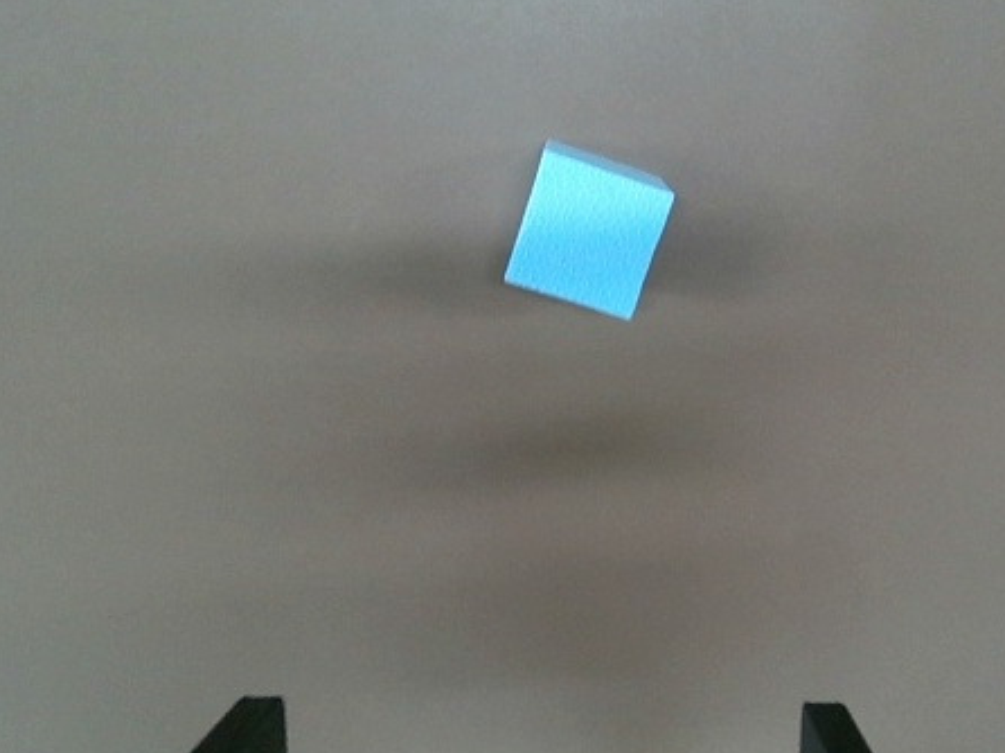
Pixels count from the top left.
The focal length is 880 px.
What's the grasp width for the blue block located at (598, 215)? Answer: 2.3 in
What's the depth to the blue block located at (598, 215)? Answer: 15.3 in
